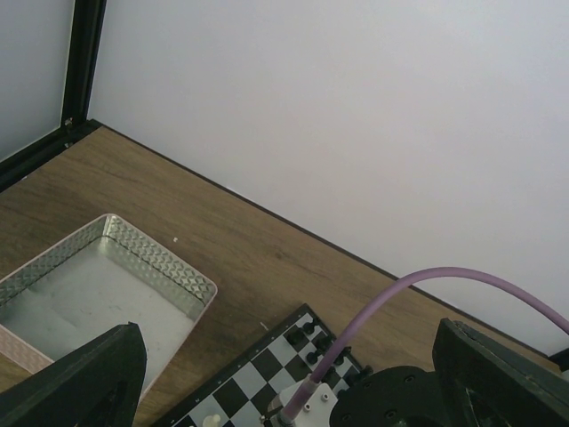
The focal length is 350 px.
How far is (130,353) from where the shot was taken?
87 mm

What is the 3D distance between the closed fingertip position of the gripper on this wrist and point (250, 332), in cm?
39.9

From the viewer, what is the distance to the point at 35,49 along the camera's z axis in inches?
18.72

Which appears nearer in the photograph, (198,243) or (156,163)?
(198,243)

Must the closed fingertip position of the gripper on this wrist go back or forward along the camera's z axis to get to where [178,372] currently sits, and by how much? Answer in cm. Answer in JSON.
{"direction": "forward", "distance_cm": 29.5}

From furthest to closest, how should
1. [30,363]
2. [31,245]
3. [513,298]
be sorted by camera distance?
[513,298]
[31,245]
[30,363]

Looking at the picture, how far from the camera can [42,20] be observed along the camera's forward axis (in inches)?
18.19

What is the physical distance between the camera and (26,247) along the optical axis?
0.403 meters

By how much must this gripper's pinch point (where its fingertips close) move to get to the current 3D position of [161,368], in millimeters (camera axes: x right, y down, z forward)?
(-138, 130, 279)

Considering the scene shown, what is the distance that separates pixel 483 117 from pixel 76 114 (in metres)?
0.692

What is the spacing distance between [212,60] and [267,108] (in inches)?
4.40

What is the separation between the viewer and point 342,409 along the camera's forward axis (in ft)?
0.613

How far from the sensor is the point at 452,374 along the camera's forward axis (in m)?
0.085

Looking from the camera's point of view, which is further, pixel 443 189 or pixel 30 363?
pixel 443 189

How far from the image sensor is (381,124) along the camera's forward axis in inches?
22.47

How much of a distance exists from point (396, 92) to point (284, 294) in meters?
0.361

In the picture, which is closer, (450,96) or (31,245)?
(31,245)

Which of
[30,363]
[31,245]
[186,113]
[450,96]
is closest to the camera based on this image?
[30,363]

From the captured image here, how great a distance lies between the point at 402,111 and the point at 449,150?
0.358 ft

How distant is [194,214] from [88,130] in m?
0.254

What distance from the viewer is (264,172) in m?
0.655

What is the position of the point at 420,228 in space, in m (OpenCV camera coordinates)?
(0.259, 0.023, 0.682)

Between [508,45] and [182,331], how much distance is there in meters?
0.580

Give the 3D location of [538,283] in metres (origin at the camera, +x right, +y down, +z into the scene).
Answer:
(0.526, 0.140, 0.723)

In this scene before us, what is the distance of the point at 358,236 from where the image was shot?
0.714 meters

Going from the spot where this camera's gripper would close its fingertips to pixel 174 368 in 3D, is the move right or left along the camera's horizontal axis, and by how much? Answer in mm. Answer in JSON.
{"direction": "left", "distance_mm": 129}

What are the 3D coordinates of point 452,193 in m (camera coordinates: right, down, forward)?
(0.298, -0.042, 0.627)
